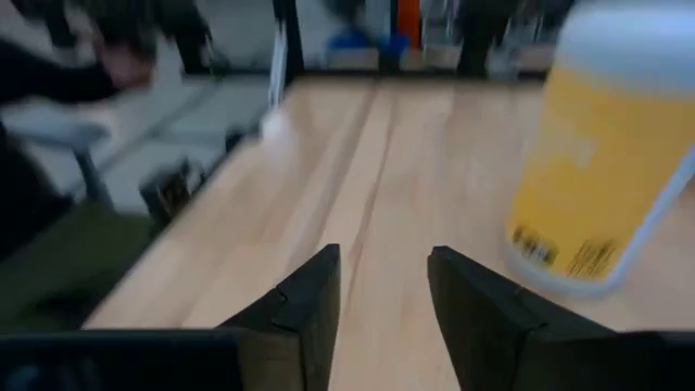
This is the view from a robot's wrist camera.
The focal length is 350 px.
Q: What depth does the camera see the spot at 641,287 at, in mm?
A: About 309 mm.
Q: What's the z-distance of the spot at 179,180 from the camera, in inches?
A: I'd say 17.0 in.
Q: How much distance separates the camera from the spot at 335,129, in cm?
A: 57.2 cm from the camera.
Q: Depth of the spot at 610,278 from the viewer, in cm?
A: Maybe 29.3 cm.
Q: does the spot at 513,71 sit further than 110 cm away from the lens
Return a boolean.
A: false
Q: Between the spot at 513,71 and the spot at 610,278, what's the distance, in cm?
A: That's roughly 48.7 cm.
